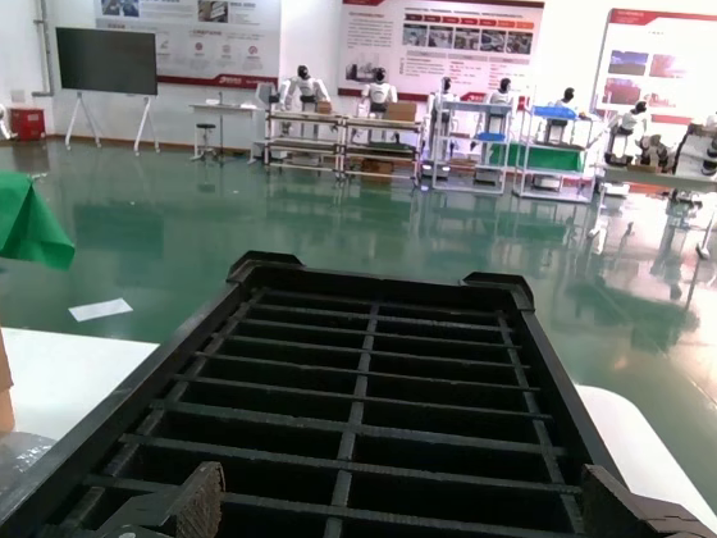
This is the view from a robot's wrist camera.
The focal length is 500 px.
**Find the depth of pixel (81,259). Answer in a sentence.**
From the viewpoint of this photo, pixel (81,259) is 316 cm away.

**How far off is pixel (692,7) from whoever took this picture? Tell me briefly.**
The camera's distance to pixel (692,7) comes out to 576 cm.

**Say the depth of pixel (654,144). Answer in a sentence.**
Relative to the camera, pixel (654,144) sits at a depth of 421 cm.

